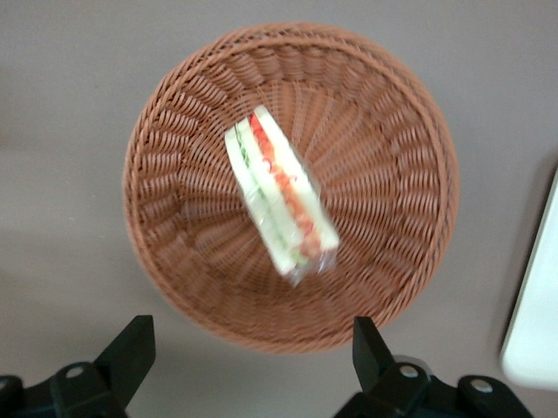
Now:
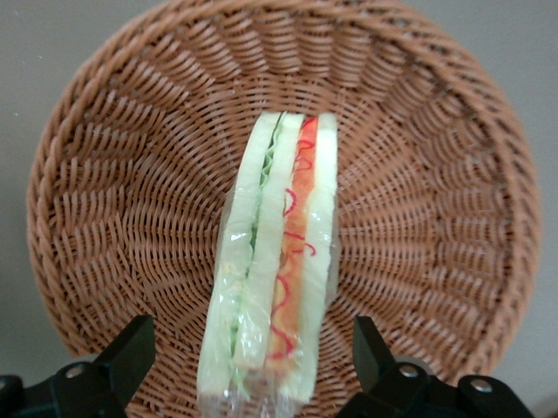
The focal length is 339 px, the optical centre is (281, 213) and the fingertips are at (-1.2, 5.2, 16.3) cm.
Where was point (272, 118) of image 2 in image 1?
[232, 131]
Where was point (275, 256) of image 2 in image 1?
[278, 194]
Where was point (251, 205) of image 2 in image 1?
[250, 180]
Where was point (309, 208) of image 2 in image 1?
[278, 160]
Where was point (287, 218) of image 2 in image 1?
[272, 173]
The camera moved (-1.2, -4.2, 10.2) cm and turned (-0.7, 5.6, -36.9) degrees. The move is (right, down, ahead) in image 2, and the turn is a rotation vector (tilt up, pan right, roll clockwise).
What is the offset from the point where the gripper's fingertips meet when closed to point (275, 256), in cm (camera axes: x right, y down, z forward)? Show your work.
Same point in image 1: (278, 194)
Lens distortion: small
Without the rotation = (278, 194) rotated by (0.7, -5.6, 36.9) degrees = (260, 182)
Disparity in y = 182 - 256 = -74 px
Pixels from centre = 182 - 213 = -31 px
Depth = (focal length × move down - pixels from centre × move ahead) / disparity = (339 × (-4.2) - (-31) × 10.2) / (-74) = (-1423.8 - (-316.2)) / (-74) = -1107.6 / (-74) = 15.0 cm
Right of the camera = (x - centre x) × depth / focal length = (275 - 281) × 15.0 / 339 = -0.3 cm
Down from the camera = (y - centre y) × depth / focal length = (256 - 213) × 15.0 / 339 = 1.9 cm
From the fingertips = (right, down, depth) - fingertips = (-0.3, 1.9, 15.0) - (-1.2, 5.2, 16.3) = (0.9, -3.3, -1.3) cm
If I closed now, would that point be between the fingertips? no
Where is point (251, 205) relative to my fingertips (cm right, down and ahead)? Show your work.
Same point in image 1: (250, 180)
Lens distortion: small
Without the rotation = (250, 180) rotated by (0.7, -5.6, 36.9) degrees = (246, 153)
Disparity in y = 153 - 205 = -52 px
Pixels from centre = 153 - 213 = -60 px
Depth = (focal length × move down - pixels from centre × move ahead) / disparity = (339 × (-4.2) - (-60) × 10.2) / (-52) = (-1423.8 - (-612)) / (-52) = -811.8 / (-52) = 15.6 cm
Right of the camera = (x - centre x) × depth / focal length = (251 - 281) × 15.6 / 339 = -1.4 cm
Down from the camera = (y - centre y) × depth / focal length = (205 - 213) × 15.6 / 339 = -0.4 cm
From the fingertips = (right, down, depth) - fingertips = (-1.4, -0.4, 15.6) - (-1.2, 5.2, 16.3) = (-0.2, -5.6, -0.7) cm
If I closed now, would that point be between the fingertips? no
